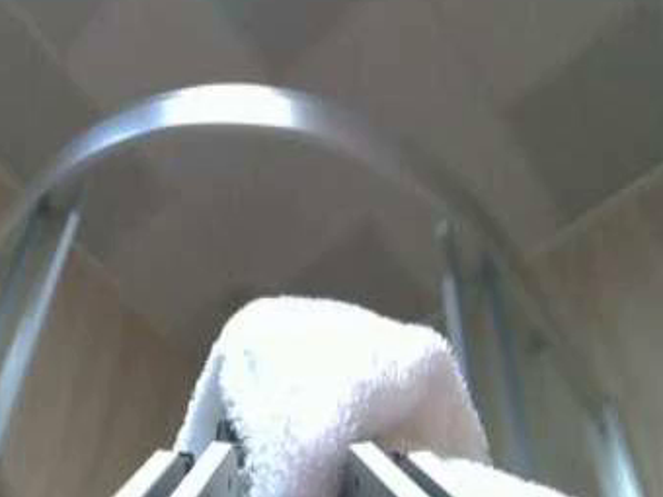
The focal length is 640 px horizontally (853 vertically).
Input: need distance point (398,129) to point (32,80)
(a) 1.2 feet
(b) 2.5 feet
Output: b
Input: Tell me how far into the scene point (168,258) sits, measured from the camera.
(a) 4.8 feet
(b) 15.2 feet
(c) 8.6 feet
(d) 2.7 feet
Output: a
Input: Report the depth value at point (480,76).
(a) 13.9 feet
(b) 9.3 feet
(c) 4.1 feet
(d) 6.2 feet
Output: c
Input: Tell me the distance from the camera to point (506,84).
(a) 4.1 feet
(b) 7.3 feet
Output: a
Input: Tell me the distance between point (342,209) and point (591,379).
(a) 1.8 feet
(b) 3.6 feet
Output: a
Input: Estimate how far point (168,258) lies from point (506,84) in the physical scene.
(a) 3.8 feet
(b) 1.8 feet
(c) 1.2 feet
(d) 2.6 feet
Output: d
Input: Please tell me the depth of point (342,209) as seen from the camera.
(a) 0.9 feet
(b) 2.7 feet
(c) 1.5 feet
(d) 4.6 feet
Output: d
